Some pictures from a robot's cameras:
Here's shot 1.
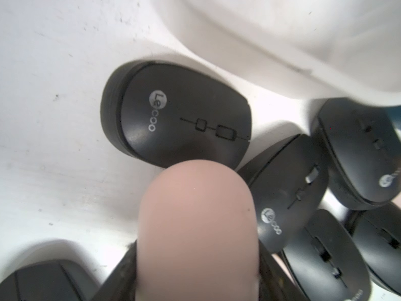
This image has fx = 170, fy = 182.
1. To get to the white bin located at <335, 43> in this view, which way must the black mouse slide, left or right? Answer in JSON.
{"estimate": "right"}
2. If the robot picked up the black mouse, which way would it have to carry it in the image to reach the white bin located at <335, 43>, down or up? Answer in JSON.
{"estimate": "up"}
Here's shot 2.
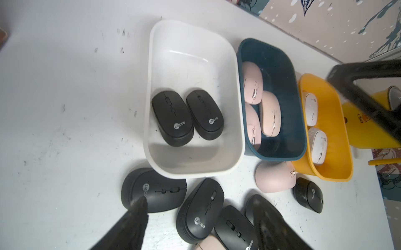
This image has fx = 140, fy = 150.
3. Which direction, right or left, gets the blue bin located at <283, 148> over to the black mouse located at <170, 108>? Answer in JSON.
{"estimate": "left"}
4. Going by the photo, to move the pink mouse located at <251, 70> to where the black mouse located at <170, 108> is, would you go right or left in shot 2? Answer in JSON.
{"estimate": "left"}
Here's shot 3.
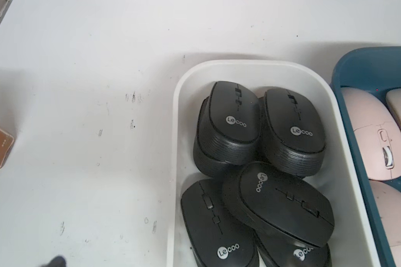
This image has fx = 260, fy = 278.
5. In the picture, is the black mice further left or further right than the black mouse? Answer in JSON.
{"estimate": "left"}
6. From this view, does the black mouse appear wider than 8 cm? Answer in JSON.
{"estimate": false}
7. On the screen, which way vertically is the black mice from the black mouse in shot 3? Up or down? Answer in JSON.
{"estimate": "down"}
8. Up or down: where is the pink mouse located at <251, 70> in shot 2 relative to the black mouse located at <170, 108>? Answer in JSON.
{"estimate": "up"}
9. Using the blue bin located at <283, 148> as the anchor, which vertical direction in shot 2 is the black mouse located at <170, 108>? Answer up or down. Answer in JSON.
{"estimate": "up"}
